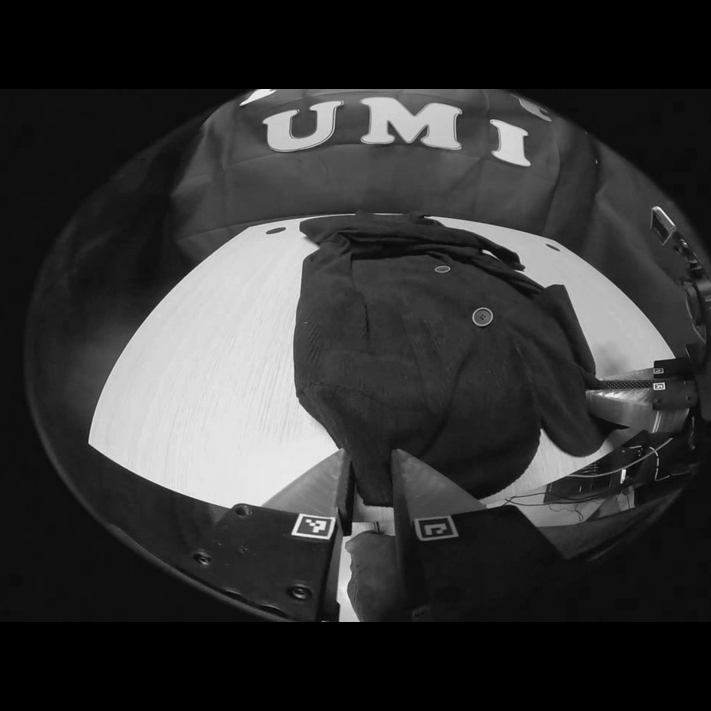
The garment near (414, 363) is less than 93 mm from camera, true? Nope
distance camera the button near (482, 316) About 198 mm
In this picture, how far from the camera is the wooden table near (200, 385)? About 180 mm
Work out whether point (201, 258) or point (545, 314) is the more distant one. Point (201, 258)
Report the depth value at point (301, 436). About 147 mm
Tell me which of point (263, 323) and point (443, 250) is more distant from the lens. Point (443, 250)
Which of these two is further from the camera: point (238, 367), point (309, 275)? Point (309, 275)
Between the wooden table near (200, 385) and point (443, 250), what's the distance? About 350 mm
